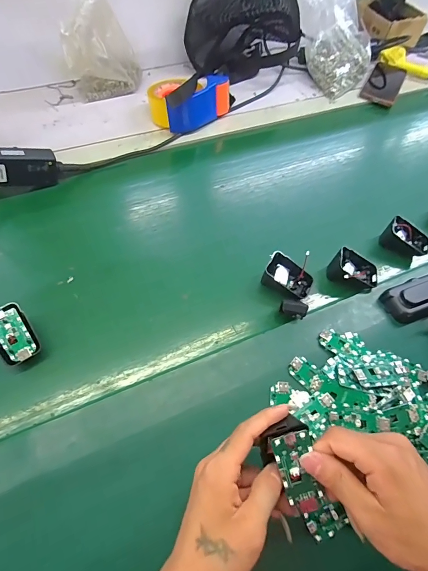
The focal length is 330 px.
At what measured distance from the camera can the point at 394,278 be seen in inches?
19.61

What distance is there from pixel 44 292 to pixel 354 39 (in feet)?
2.794

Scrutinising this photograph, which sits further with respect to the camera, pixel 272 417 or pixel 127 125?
pixel 127 125

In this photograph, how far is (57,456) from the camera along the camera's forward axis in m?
0.334

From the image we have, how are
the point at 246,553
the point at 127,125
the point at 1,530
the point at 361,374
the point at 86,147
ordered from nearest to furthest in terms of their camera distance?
the point at 246,553
the point at 1,530
the point at 361,374
the point at 86,147
the point at 127,125

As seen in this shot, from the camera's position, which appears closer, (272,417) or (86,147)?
(272,417)

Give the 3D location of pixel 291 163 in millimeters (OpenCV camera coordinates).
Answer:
(149, -234, 632)

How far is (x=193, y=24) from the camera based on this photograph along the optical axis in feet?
2.336

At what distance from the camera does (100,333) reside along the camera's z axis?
2.197ft

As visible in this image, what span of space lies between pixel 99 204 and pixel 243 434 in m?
0.558

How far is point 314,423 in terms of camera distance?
36.5cm

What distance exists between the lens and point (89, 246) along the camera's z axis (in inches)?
26.11

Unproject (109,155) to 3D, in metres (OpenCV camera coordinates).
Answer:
(-0.188, -0.233, 0.588)

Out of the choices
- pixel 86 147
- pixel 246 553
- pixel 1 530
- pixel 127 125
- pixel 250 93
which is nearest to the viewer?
pixel 246 553

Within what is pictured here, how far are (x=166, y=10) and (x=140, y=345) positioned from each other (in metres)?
0.747

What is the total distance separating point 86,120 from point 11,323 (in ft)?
1.489

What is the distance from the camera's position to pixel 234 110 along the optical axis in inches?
27.91

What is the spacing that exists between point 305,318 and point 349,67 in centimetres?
61.3

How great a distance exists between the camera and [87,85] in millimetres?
692

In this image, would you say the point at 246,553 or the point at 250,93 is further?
the point at 250,93

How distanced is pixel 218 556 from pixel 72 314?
51.1 centimetres

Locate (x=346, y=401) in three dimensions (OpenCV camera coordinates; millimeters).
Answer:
(152, 133, 375)

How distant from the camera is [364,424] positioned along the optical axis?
362mm
